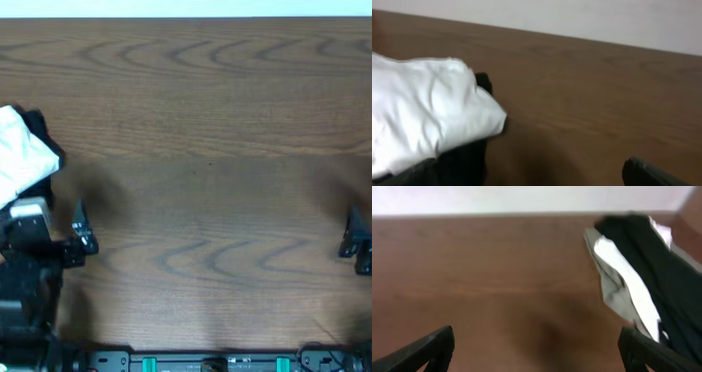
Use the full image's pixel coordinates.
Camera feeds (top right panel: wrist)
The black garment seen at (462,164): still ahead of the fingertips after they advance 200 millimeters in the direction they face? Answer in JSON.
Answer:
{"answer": false}
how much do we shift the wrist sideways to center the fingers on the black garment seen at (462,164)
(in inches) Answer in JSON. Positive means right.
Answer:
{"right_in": -3.5}
